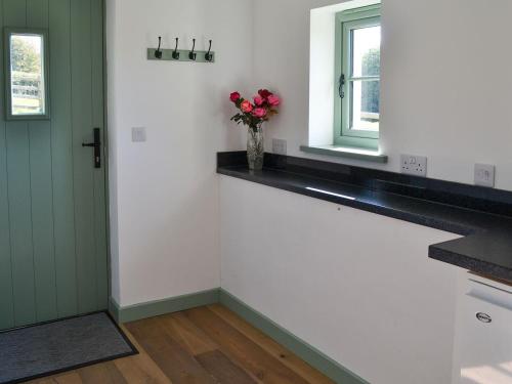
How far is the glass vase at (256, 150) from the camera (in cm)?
363.3
